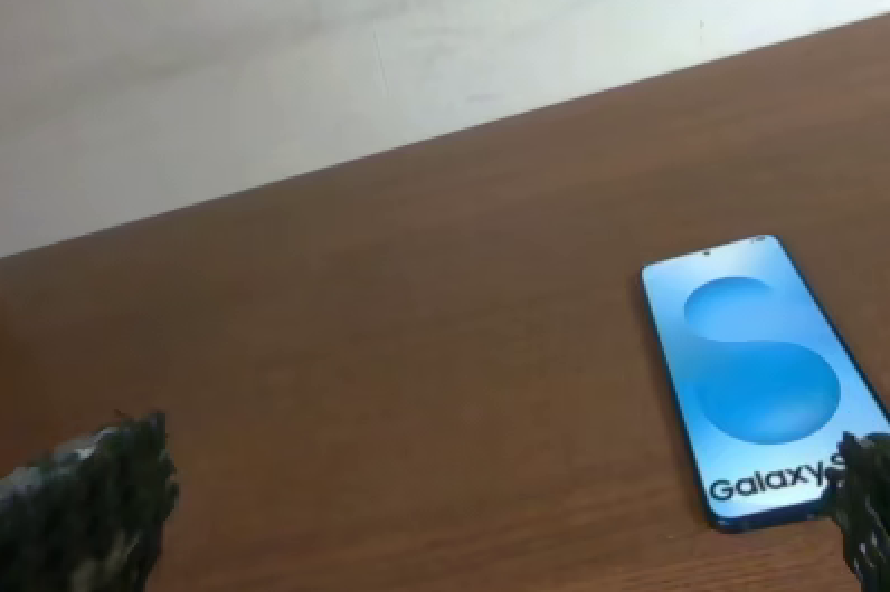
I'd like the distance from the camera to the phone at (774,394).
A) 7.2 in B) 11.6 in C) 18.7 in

B)

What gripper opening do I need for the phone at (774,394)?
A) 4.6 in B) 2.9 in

B)

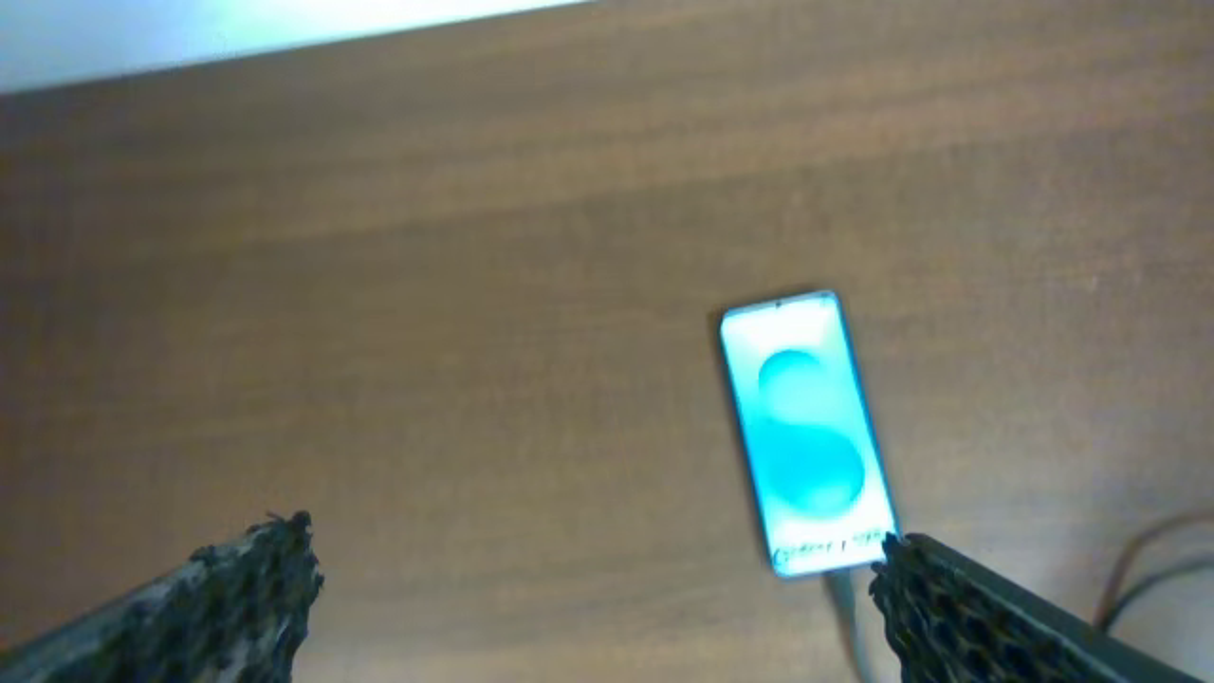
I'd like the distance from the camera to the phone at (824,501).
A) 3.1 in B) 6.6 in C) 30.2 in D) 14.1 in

D)

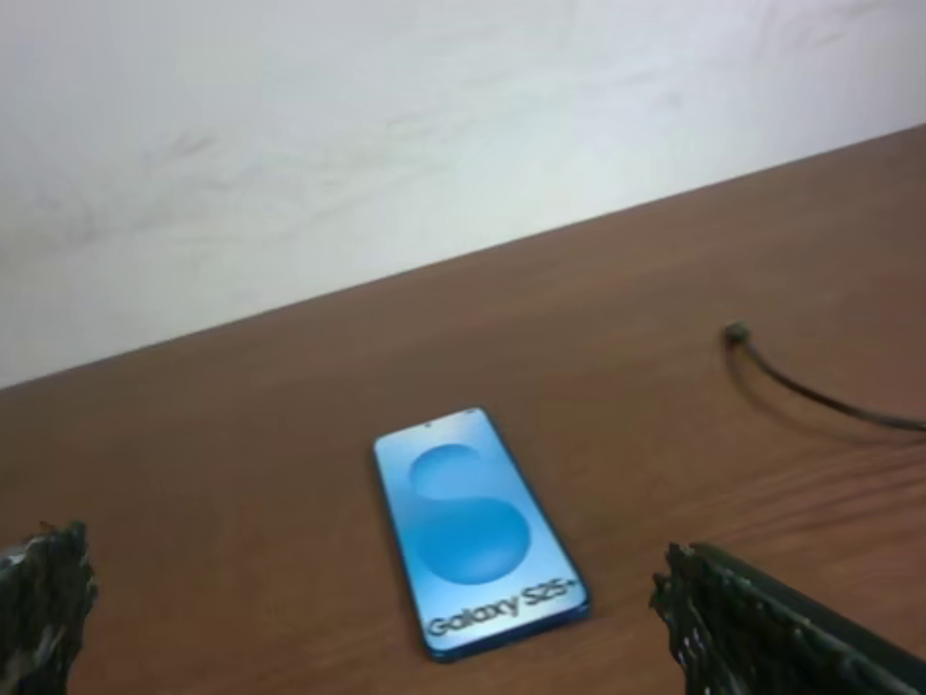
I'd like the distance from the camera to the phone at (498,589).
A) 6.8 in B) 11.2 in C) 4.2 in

B)

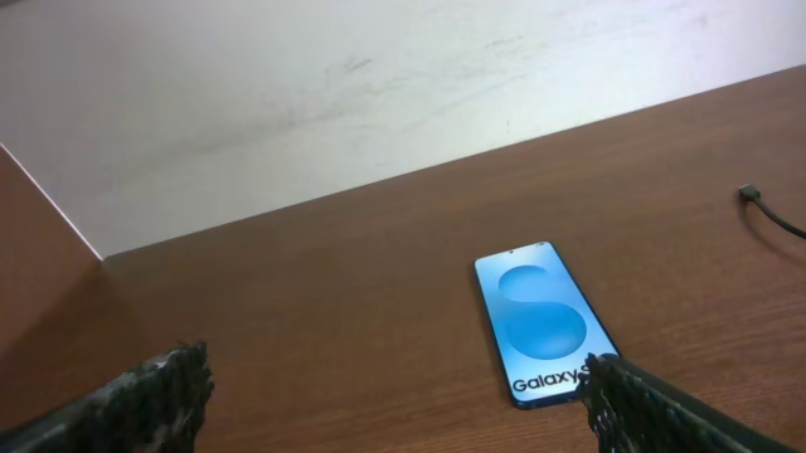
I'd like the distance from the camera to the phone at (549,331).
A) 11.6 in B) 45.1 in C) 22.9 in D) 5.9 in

A)

